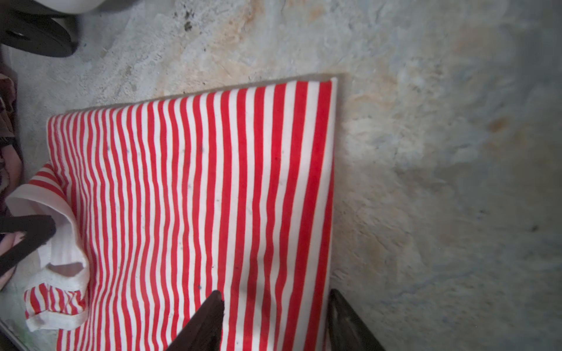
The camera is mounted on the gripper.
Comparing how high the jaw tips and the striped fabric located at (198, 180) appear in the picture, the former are lower.
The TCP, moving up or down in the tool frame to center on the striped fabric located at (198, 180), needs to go 3.8 cm up.
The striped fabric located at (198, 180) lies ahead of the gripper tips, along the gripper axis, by 4.6 cm.
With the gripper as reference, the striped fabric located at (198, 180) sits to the left.
